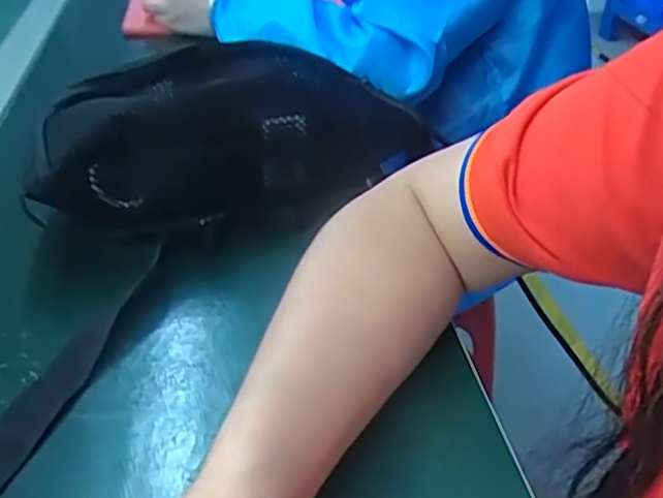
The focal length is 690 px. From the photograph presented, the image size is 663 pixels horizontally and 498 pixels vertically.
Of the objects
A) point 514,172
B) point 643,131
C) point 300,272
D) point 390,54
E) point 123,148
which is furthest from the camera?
point 390,54

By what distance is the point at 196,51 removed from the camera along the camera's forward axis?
1.549 ft

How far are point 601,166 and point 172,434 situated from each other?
8.46 inches

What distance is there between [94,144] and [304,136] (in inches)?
5.44

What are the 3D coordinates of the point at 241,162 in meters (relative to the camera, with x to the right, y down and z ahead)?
(-0.061, -0.058, 0.463)

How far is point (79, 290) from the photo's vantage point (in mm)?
415

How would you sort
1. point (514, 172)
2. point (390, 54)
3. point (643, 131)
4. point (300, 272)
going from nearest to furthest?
point (643, 131) < point (514, 172) < point (300, 272) < point (390, 54)

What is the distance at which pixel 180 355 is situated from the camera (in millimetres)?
356

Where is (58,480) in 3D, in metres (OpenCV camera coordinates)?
(-0.116, 0.098, 0.294)

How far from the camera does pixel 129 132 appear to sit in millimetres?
427

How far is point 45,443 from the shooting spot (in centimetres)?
30.6

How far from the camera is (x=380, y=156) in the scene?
1.659ft

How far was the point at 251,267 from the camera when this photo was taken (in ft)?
1.389

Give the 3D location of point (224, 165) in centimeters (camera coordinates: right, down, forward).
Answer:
(-7.2, -5.6, 46.3)

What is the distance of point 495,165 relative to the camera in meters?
0.305

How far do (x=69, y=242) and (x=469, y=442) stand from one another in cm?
25.8

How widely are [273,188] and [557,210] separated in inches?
9.29

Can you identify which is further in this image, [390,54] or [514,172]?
[390,54]

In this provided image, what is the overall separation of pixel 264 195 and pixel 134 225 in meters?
0.090

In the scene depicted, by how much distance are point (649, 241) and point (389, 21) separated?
40.4 centimetres

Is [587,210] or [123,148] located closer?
[587,210]

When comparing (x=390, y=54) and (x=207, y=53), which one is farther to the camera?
(x=390, y=54)

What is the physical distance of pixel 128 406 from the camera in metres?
0.328
